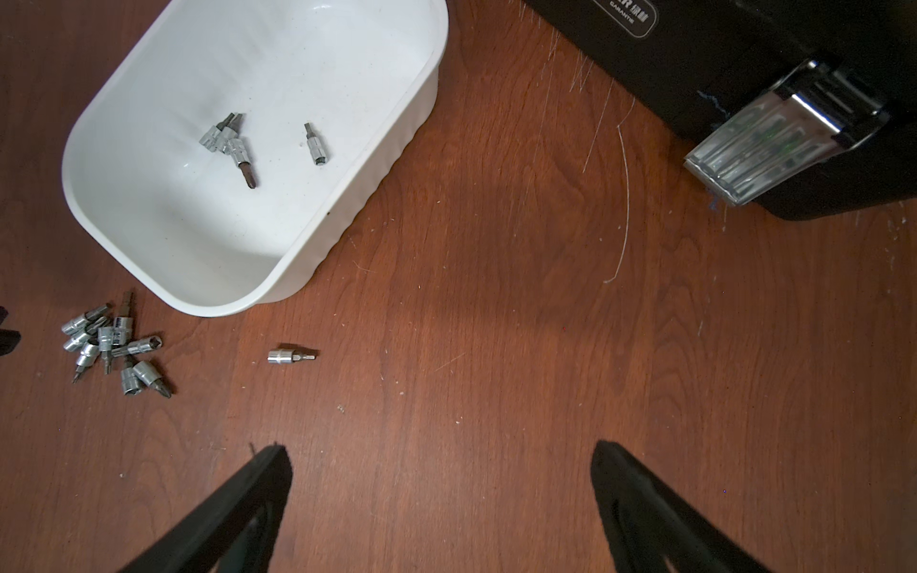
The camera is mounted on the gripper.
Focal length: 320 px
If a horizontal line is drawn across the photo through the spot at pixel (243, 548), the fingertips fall above it.
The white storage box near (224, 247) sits 9.5 inches from the gripper's fingertips.
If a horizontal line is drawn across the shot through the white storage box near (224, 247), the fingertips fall below it.
